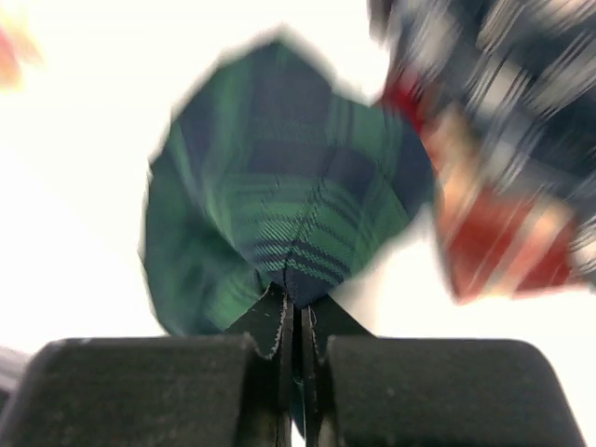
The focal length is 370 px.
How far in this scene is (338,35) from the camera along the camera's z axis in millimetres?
549

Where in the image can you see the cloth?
[280, 186]

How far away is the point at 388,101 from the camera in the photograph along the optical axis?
426 millimetres

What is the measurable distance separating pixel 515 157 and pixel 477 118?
56mm

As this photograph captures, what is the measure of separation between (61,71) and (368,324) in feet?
2.188

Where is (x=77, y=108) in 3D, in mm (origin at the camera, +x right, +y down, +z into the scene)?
(-374, -199, 603)

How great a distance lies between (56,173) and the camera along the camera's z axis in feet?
1.866

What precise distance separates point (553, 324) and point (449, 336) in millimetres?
107

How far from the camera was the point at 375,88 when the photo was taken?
19.27 inches

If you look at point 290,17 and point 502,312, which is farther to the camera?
point 290,17

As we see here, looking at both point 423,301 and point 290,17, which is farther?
point 290,17

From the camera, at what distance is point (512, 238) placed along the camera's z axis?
357mm

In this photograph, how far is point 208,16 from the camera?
0.613 m

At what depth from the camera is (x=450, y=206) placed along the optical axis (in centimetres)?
38.6

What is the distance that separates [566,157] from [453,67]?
12.8 centimetres

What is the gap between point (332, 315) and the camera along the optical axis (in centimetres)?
9.3

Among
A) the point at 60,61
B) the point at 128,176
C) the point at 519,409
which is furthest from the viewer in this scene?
the point at 60,61

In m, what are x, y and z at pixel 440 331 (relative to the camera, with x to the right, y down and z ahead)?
(0.152, 0.114, 0.400)
